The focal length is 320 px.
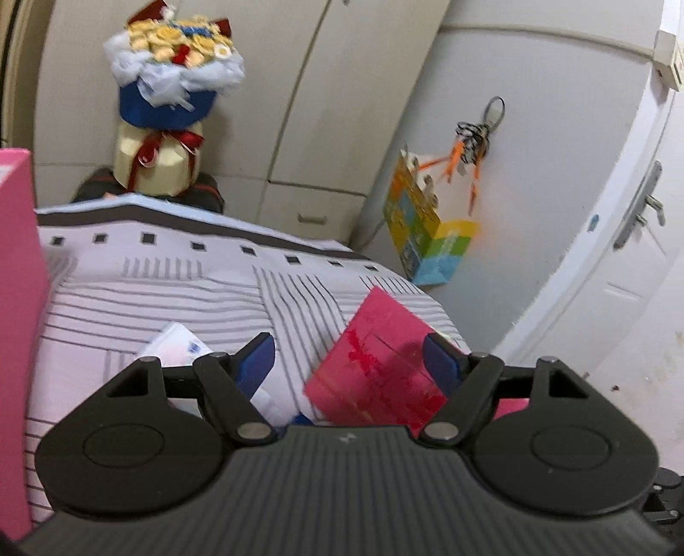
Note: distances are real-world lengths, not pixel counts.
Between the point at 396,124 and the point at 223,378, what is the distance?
3.232 ft

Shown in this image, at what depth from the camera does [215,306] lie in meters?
0.242

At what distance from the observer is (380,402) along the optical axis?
6.75 inches

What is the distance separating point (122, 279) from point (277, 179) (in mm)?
714

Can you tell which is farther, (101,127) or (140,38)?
(101,127)

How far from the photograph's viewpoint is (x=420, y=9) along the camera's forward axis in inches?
27.00

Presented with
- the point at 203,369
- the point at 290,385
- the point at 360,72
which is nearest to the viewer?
the point at 203,369

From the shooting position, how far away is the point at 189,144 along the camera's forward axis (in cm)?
53.3

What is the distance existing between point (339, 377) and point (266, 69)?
757 mm

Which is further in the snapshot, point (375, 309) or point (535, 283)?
point (535, 283)

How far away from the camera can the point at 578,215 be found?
446mm

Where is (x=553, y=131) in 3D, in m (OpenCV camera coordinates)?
(0.409, -0.260, 0.488)

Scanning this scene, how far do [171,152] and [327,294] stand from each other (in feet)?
1.464

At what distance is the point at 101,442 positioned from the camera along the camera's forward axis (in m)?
0.045

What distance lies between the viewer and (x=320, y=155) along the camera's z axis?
35.23 inches

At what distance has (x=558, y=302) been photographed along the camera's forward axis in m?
0.550

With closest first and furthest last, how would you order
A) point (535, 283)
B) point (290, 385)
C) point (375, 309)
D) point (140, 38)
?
point (375, 309) < point (290, 385) < point (140, 38) < point (535, 283)

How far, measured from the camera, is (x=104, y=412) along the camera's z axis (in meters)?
0.054

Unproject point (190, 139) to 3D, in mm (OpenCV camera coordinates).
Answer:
(-298, -239, 531)

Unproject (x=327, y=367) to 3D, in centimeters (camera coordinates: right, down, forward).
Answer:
(-1.1, 6.6, 19.6)

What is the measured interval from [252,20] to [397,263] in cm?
74.6

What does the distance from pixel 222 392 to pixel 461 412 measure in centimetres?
6.0
